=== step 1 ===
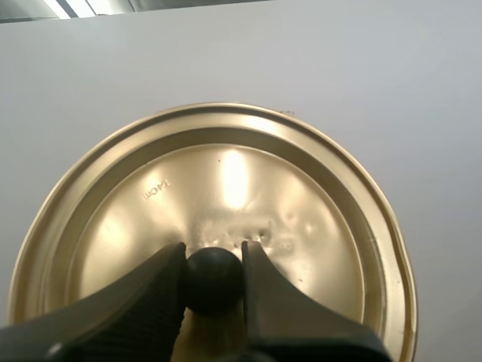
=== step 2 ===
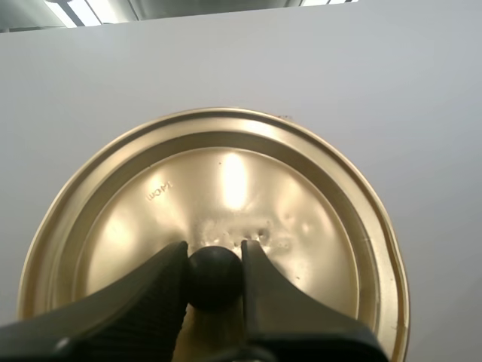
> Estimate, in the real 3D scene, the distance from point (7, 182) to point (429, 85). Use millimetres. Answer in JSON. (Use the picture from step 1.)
{"answer_mm": 592}
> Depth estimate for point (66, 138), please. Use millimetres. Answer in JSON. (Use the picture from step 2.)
{"answer_mm": 399}
